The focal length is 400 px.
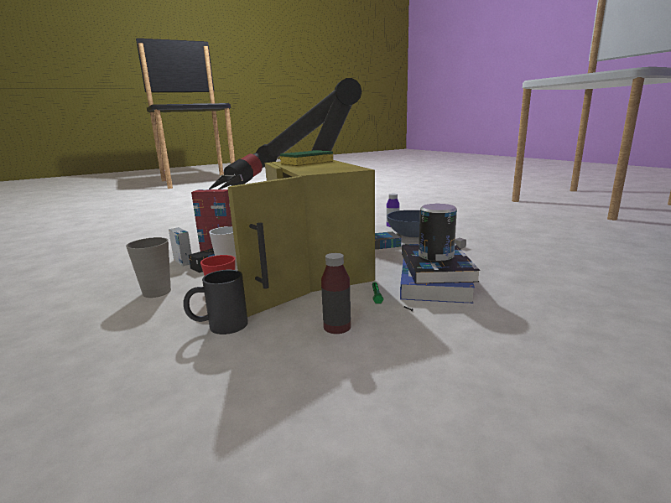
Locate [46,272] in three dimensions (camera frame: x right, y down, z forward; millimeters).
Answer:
(-742, 55, 1021)

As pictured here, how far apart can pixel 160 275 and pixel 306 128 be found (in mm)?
711

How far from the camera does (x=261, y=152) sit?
1407mm

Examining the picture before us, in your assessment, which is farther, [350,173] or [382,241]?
[382,241]

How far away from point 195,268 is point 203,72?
205.7cm

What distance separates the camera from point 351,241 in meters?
0.84

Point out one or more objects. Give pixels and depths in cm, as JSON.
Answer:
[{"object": "book", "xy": [439, 270], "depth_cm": 78.1}, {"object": "box", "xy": [210, 213], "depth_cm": 110.4}]

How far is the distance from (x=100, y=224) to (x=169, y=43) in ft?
4.95

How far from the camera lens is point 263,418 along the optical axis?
0.49 meters

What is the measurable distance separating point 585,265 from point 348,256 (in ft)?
1.86

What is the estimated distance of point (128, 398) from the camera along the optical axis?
536 mm

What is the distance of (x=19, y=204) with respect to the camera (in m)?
2.00

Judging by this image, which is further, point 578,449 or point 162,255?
point 162,255

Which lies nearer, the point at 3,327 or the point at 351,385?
the point at 351,385

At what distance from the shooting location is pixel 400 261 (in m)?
1.00

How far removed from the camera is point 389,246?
43.71 inches

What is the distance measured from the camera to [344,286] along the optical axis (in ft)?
2.15

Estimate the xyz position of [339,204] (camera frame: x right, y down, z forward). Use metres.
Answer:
(0.008, -0.097, 0.811)
